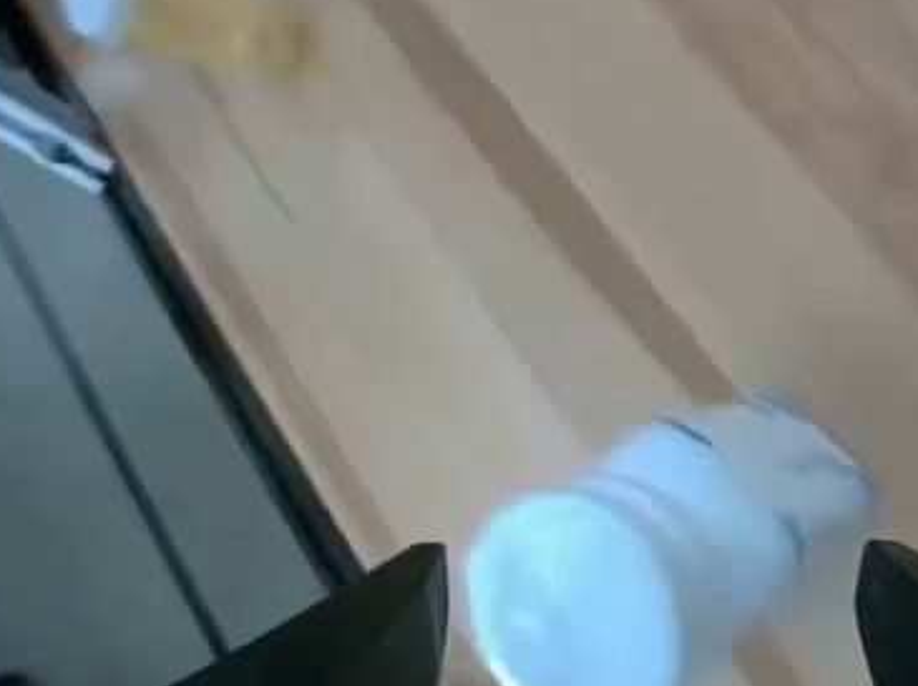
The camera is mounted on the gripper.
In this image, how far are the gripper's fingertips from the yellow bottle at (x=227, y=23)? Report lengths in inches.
8.8 in
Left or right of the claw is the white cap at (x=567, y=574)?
Left
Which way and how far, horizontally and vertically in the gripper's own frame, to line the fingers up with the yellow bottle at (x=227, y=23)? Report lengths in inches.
4.6 in left, then 3.4 in up
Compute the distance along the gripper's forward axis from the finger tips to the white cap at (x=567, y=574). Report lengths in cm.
1.0 cm
